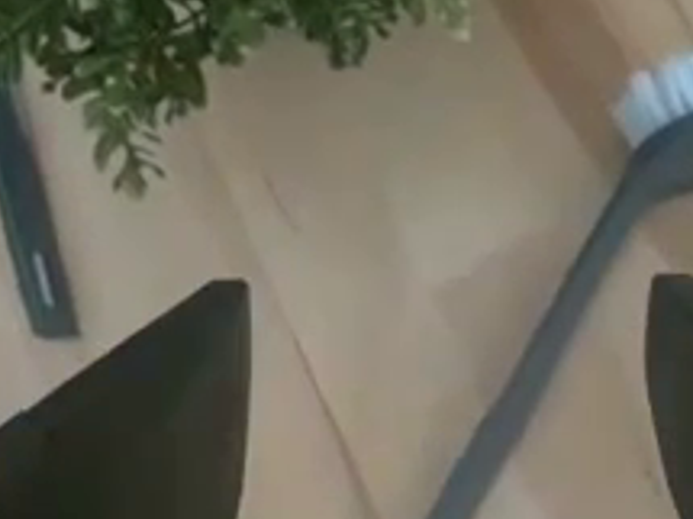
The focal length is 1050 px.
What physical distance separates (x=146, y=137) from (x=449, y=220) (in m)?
0.132

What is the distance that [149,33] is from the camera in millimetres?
240

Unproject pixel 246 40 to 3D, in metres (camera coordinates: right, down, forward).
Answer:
(-0.023, -0.050, 0.236)

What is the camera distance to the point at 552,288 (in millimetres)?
334

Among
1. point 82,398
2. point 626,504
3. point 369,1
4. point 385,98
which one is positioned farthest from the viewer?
point 385,98

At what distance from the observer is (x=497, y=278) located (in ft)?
1.111

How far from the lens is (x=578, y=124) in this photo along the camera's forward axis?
0.336 meters

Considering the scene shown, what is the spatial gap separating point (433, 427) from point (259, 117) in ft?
0.396

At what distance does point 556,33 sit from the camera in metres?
0.341

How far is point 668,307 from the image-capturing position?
104 mm

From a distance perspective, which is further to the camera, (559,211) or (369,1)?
(559,211)

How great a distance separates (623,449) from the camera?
12.75 inches

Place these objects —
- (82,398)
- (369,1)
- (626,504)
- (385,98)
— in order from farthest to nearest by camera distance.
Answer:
(385,98) > (626,504) > (369,1) > (82,398)

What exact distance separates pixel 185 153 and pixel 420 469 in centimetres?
13.5

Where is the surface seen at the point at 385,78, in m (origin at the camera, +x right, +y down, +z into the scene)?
(0.013, -0.062, 0.355)

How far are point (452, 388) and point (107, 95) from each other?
15.6cm

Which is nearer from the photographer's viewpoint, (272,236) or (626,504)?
(626,504)

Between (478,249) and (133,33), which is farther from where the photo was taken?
(478,249)

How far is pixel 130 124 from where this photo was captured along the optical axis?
0.234 metres

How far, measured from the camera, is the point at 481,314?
1.111 ft

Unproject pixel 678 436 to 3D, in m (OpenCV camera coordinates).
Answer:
(0.031, 0.016, 0.098)

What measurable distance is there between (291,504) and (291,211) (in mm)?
96

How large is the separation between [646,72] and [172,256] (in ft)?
0.565
